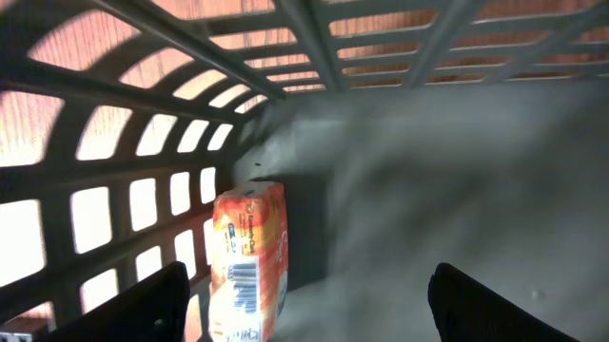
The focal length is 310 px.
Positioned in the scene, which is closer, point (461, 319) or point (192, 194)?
point (461, 319)

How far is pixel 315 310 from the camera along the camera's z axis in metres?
0.175

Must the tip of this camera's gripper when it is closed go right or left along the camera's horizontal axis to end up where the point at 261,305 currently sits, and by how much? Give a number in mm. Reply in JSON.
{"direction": "left", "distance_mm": 20}

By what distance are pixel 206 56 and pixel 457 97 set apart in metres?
0.114

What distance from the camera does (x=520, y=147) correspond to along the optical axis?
0.466 feet

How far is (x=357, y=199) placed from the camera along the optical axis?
0.160 meters

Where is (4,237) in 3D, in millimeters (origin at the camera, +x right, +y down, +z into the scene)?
(-86, 19, 87)

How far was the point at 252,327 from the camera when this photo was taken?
14.2cm

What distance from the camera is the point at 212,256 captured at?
0.142m

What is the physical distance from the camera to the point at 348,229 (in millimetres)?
163

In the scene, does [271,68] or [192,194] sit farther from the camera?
[192,194]

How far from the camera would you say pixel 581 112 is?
0.445 feet

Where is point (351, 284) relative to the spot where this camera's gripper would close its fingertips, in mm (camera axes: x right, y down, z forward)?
(25, 28, 73)

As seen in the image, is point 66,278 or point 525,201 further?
point 525,201

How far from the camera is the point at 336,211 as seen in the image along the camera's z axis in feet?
0.535

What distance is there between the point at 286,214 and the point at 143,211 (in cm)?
7.1

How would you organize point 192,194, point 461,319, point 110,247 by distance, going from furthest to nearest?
point 192,194 > point 110,247 > point 461,319

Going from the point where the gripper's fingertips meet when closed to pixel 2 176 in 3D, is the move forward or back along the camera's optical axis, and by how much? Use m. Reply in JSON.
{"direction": "back", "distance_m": 0.017}

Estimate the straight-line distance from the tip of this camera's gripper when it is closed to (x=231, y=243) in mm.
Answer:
55

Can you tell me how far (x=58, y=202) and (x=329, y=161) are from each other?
11.2 centimetres

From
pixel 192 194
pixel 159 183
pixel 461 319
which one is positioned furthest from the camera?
pixel 192 194

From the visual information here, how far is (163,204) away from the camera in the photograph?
13.5 centimetres

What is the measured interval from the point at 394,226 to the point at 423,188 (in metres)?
0.024

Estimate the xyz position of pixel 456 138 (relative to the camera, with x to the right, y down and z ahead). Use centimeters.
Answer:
(7.1, -1.6, 14.7)

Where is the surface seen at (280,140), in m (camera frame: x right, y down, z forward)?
(-0.015, -0.017, 0.167)

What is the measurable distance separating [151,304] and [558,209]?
0.172m

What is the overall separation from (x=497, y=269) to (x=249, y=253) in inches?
4.85
